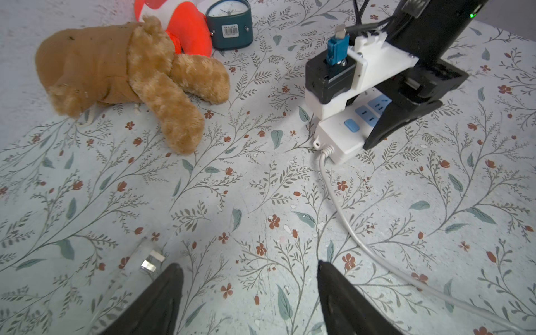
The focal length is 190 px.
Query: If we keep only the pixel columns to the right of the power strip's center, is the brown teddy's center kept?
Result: no
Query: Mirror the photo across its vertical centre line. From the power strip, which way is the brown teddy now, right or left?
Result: right
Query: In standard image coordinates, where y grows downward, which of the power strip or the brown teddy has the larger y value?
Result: the power strip
